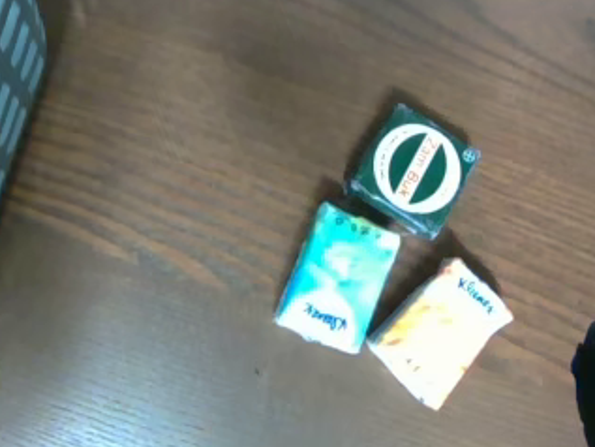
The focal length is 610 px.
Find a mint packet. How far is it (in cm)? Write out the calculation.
Position in the image: (350, 250)
Edges: (314, 341), (362, 218)
Span in the image = √((362 - 314)² + (341 - 218)²) = 132 px
True span ≈ 7.6 cm
Depth = focal length × true span / span in the image = 610 × 7.6 / 132 = 35.1 cm
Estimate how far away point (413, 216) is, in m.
0.37
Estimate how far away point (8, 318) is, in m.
0.36
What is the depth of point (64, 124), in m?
0.39
